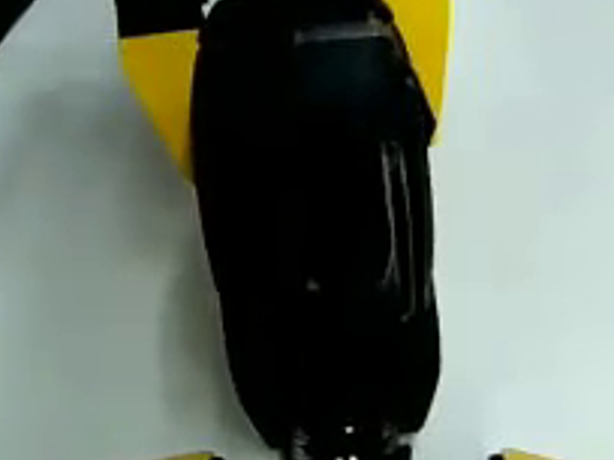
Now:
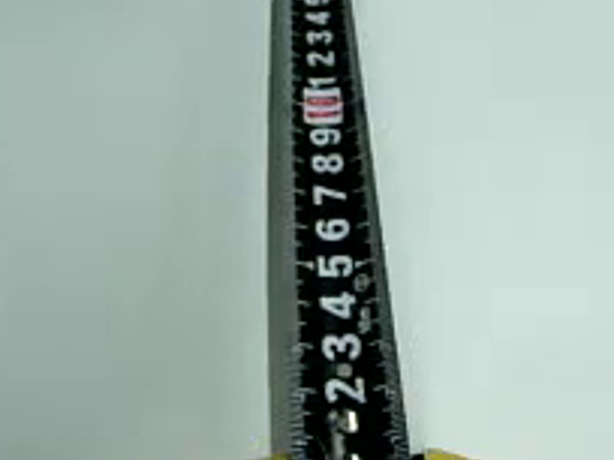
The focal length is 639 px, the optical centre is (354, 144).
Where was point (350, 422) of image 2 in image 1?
out of view
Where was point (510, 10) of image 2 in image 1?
out of view
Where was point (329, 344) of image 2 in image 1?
out of view
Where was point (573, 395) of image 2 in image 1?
out of view
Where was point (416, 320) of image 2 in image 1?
out of view
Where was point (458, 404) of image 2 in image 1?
out of view
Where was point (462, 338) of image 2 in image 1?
out of view
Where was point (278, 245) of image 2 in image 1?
out of view
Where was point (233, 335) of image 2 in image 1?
out of view
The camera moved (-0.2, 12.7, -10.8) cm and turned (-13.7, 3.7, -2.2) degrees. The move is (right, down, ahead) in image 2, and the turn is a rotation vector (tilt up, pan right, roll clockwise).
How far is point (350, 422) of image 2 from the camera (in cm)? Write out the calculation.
Match in image 1: out of view, so can't triangulate
Depth by eye ≈ 12.2 cm
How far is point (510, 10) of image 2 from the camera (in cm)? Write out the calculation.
Match in image 1: out of view, so can't triangulate
Depth by eye ≈ 22.9 cm
